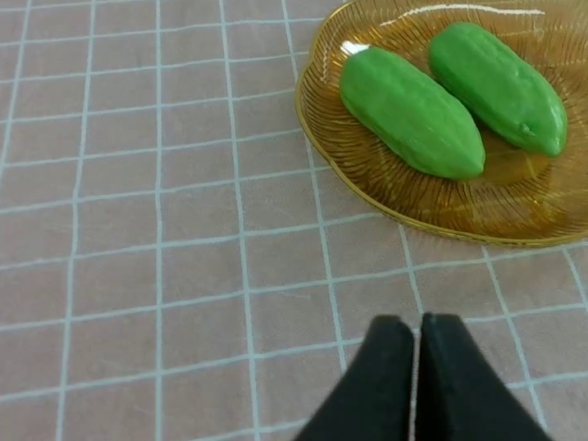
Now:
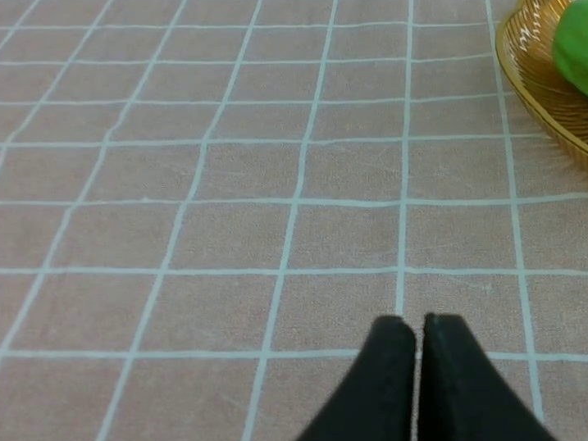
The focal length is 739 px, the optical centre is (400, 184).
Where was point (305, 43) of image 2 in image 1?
[139, 87]
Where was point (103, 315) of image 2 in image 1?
[32, 361]
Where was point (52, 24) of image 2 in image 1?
out of view
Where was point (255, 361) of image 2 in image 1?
[153, 378]
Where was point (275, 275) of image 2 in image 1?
[154, 310]
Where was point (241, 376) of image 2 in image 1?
[145, 391]
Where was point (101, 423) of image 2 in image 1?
[54, 440]
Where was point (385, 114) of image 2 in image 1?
[218, 156]
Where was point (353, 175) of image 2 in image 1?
[201, 217]
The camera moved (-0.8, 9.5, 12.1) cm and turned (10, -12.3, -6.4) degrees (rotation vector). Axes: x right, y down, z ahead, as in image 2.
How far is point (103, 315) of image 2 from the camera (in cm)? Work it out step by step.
Match in image 1: (32, 361)
Lens distortion: small
Corrected for the turn = (32, 361) rotated by (-10, 12.3, 6.4) degrees = (177, 450)
Parallax in y = 450 - 315 = 135 px
Pixels from centre = 450 - 184 = 266 px
Depth = (focal length * move down - pixels from centre * move ahead) / parallax = (739 * 9.5 - 266 * 12.1) / 135 = (7020.5 - 3218.6) / 135 = 3801.9 / 135 = 28.2 cm
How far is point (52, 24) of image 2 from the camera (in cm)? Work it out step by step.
Match in image 1: out of view, so can't triangulate
Estimated depth ≈ 44.9 cm
